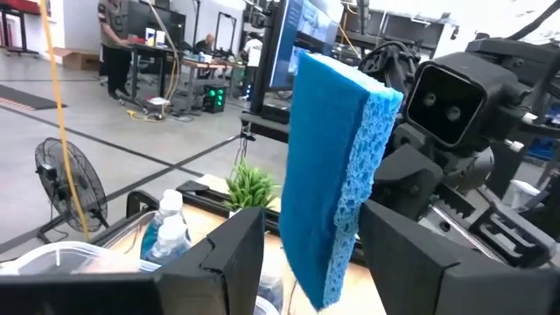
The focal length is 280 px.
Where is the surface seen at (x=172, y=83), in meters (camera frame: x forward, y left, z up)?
(4.691, 1.819, 1.279)

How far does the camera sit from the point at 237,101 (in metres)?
5.82

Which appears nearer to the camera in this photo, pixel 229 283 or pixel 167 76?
pixel 229 283

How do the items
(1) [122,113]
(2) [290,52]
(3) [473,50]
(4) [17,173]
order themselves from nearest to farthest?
(3) [473,50] < (2) [290,52] < (4) [17,173] < (1) [122,113]

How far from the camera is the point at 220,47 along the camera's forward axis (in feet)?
16.18

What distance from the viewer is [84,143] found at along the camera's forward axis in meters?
3.01

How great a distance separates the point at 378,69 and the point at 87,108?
4.76 m

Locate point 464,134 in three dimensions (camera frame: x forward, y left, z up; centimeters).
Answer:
(17.8, -11.6, 1.7)

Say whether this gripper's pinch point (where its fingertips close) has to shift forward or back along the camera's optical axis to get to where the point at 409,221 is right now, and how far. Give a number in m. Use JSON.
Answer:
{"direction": "back", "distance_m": 0.026}

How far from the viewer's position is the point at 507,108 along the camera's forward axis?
168 millimetres

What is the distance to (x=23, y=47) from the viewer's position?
4.82 metres

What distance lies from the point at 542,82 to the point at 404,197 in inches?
5.50

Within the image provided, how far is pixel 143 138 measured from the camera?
3.45 m

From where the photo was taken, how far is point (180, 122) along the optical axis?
4.41 metres

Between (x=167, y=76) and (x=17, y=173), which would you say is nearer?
(x=17, y=173)

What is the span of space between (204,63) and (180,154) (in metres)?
2.20

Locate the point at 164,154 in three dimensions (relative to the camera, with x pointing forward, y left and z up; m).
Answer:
(3.144, 1.305, 0.067)

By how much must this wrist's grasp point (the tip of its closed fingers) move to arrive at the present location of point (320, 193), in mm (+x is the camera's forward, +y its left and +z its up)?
(8, -6, 5)

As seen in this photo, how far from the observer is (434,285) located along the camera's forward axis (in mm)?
60

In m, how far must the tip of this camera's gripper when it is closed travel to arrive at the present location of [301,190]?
0.03

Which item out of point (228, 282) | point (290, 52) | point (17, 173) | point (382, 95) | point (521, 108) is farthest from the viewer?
point (17, 173)

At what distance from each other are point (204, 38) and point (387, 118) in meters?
5.30

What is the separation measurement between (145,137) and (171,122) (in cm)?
86.5

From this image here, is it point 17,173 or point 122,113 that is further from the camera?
point 122,113

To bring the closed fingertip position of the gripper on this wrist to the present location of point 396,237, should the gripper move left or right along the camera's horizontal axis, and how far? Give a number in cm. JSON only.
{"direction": "right", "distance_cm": 2.1}

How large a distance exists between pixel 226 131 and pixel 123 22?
7.009ft

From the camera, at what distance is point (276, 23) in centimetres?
94.5
